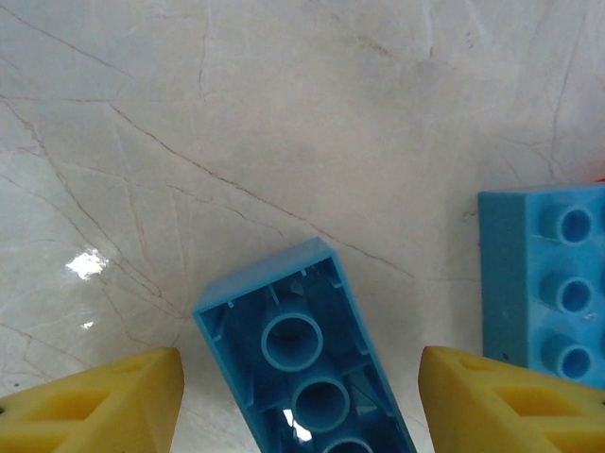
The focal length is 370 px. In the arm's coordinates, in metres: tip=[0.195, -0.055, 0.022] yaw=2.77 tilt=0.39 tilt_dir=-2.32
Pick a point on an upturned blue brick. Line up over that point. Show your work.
Upturned blue brick: pixel (312, 396)
Going straight down, the gripper lands at: (300, 367)
Error right in the picture ≈ 0.001 m
Error up in the picture ≈ -0.004 m
Picture right, in the arm's axes = (cos(yaw), sin(yaw)) = (cos(2.77), sin(2.77)) = (-0.932, 0.363)
Picture up, in the arm's axes = (-sin(yaw), cos(yaw)) = (-0.363, -0.932)
Move = error right × picture right + error up × picture up = 0.001 × (-0.932, 0.363) + (-0.004) × (-0.363, -0.932) = (0.001, 0.004) m
Target = tip + move = (0.195, -0.055) + (0.001, 0.004) = (0.196, -0.051) m
Distance to move = √(0.001² + 0.004²) = 0.004 m
Lined up before the move (within 0.02 m)? 0.004 < 0.02, so yes
